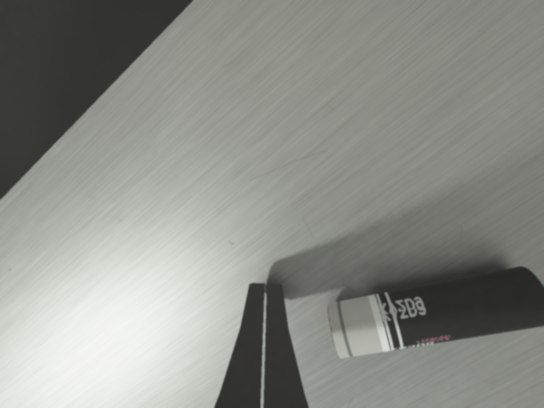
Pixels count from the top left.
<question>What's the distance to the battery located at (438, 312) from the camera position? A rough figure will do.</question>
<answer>76 mm</answer>
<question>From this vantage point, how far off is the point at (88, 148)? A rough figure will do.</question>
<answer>103 mm</answer>
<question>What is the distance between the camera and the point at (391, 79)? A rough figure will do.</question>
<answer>85 mm</answer>
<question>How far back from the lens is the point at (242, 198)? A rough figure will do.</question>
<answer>96 mm</answer>
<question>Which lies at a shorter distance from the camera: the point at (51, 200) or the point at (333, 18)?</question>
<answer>The point at (333, 18)</answer>
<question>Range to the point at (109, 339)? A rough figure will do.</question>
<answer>110 mm</answer>
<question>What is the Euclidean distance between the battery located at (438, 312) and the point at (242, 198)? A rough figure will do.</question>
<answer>59 mm</answer>
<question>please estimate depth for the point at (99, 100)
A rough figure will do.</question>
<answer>100 mm</answer>
